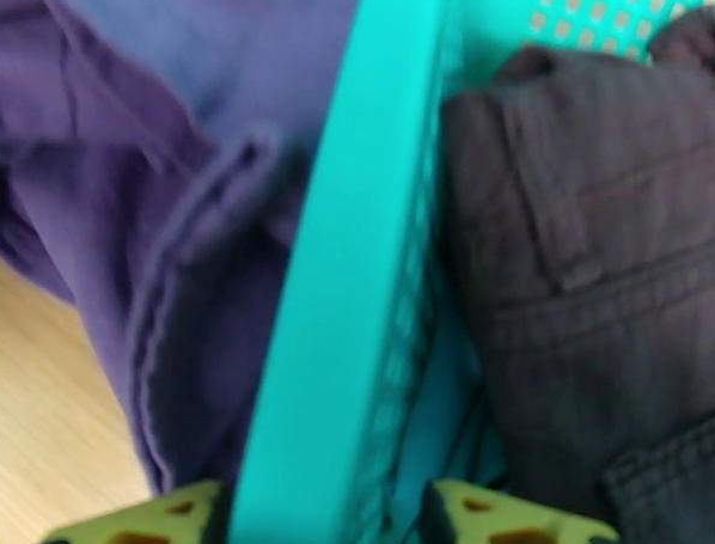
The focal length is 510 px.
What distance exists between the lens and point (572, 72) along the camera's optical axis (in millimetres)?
116

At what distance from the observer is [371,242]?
0.250 ft

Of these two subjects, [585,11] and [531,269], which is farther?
[585,11]

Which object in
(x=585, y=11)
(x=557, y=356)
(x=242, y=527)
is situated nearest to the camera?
(x=242, y=527)

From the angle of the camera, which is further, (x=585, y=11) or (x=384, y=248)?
(x=585, y=11)

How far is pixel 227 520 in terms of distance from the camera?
0.083 m

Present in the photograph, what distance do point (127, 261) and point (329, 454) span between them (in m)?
0.128

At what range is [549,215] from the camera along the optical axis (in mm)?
106

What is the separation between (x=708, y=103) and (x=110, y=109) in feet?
0.610

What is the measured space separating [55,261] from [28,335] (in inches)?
1.48

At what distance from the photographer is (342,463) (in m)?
0.069

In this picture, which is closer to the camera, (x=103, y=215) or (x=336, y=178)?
(x=336, y=178)

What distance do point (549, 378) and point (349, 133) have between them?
6.8 cm

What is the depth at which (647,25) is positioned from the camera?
14.3 cm

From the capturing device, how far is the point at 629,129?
0.108 m

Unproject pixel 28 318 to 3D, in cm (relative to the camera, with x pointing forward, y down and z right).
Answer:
(17.3, 2.1, -13.5)

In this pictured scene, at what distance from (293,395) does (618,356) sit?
0.074 m

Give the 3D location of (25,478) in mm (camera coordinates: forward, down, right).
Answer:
(158, 88, -135)

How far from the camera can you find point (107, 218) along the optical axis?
0.165m

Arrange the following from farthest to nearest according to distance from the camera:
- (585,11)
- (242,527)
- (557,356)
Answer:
(585,11) > (557,356) > (242,527)

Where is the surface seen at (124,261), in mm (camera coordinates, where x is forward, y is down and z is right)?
(166, -3, -82)

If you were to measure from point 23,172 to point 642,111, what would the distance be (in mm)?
216

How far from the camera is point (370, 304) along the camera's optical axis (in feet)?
0.243
